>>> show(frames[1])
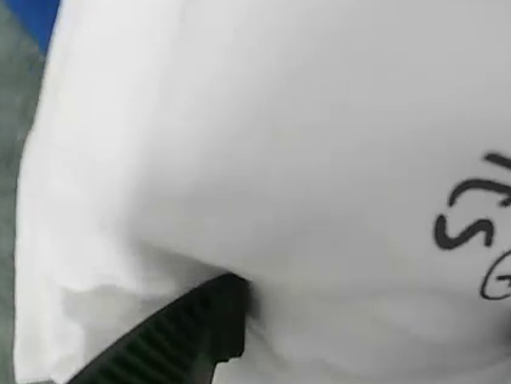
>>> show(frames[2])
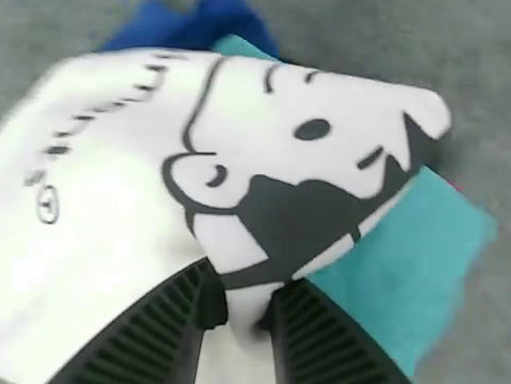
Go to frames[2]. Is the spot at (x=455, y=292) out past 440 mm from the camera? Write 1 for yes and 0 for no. 0
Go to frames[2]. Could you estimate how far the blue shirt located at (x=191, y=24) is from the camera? 251 mm
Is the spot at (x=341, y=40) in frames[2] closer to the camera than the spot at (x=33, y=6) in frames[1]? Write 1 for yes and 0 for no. 0
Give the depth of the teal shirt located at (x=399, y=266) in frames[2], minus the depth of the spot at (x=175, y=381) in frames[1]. 109 mm
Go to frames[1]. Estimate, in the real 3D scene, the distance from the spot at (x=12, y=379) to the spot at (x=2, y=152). 78 mm
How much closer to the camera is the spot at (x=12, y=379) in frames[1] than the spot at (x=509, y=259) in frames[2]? 89 mm
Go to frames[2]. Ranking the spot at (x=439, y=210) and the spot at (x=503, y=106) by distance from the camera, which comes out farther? the spot at (x=503, y=106)
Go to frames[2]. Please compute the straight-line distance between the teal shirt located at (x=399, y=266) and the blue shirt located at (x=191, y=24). 161 mm
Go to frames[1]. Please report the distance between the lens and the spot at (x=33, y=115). 169 mm
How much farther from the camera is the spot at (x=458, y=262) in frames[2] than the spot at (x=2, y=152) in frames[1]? 30 mm
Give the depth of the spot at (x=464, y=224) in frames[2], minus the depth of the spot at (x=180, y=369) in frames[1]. 109 mm
